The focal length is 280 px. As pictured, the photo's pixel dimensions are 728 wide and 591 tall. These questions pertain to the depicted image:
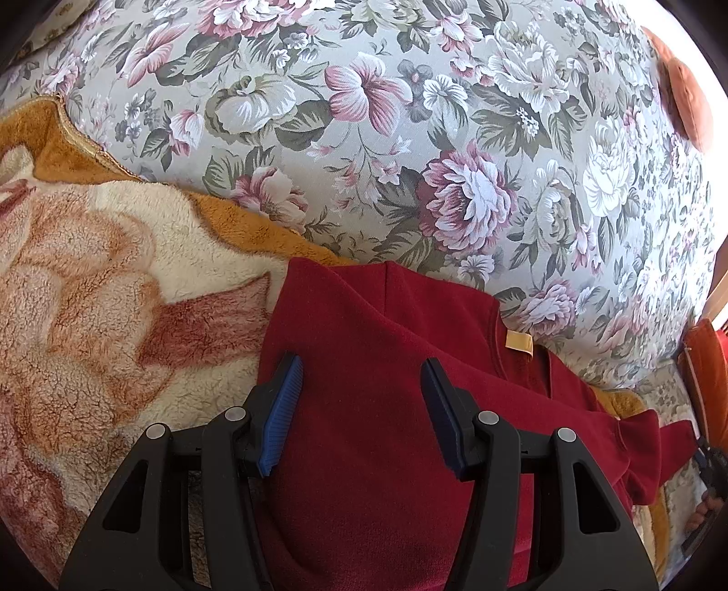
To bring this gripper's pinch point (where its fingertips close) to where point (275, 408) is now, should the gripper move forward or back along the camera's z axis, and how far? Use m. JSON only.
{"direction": "back", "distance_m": 0.048}

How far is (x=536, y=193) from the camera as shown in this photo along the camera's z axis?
19.4 cm

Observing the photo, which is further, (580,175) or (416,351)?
(580,175)

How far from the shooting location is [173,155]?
0.164m

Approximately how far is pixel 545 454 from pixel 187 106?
28.3 cm

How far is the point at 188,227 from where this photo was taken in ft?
0.456

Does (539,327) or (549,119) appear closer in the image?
(549,119)

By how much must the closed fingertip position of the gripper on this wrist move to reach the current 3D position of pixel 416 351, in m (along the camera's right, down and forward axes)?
(0.027, -0.008, 0.003)

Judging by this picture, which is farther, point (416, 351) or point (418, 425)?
point (416, 351)

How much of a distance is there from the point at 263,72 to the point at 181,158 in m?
0.090

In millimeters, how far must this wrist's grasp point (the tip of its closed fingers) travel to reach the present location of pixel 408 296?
70

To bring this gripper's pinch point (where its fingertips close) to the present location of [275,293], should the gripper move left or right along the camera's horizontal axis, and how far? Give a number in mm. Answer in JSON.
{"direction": "left", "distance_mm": 48}

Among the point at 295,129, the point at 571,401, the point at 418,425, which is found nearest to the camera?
the point at 418,425

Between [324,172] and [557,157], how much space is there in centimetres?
21.0

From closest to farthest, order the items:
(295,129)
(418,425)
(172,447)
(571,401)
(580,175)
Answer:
1. (172,447)
2. (418,425)
3. (295,129)
4. (580,175)
5. (571,401)

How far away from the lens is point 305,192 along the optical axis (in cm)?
18.6

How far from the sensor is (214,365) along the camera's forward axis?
0.340ft

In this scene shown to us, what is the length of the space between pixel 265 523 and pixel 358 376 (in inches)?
3.01

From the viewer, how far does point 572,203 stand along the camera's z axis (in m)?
0.202

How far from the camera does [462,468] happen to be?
63mm

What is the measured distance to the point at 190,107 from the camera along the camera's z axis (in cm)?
14.7

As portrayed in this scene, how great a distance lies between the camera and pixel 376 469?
9.8 cm

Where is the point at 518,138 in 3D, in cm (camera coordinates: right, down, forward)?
(13.1, -13.2, 17.8)

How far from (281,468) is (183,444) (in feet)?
0.132

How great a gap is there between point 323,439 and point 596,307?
0.332 metres

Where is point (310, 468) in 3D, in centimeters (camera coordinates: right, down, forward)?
(-1.9, 6.6, 9.2)

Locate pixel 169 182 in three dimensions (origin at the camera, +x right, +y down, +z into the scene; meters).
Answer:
(-0.155, -0.093, 0.175)
